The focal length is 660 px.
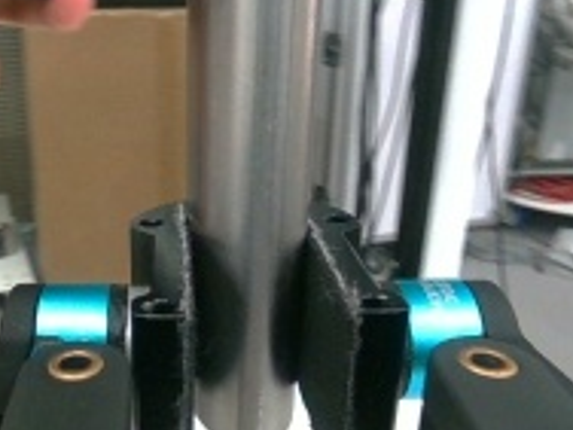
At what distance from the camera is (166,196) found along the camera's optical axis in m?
1.897

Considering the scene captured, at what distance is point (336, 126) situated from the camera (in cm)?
220.0

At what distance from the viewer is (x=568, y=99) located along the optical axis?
2.955 meters

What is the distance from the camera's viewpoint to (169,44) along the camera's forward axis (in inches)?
69.29

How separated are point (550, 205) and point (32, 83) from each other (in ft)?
6.507

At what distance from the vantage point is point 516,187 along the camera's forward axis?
9.327 ft

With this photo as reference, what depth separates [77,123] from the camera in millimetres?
1721

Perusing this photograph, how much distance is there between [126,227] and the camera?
6.131 feet

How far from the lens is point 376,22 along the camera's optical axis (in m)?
1.980

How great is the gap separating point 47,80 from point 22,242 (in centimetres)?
72.4

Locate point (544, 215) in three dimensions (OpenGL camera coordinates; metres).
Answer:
(1.013, -0.003, -2.874)

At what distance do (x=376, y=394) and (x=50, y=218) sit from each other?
181.6 centimetres

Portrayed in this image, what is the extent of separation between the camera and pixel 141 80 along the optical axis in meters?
1.757

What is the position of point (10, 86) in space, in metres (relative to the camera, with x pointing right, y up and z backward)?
(-0.985, 0.462, -2.252)

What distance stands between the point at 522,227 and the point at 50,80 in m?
1.997

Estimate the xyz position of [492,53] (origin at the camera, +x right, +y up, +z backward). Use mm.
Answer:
(97, 78, -343)
